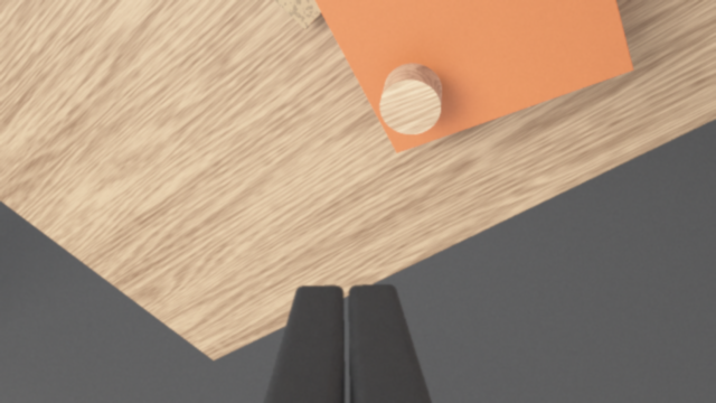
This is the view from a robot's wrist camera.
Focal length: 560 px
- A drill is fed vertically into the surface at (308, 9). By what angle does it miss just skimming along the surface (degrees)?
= 90
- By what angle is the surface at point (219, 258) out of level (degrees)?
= 0
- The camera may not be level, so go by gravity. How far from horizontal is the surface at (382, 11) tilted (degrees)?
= 0
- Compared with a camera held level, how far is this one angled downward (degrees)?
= 52
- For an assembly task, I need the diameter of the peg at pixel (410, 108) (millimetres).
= 37
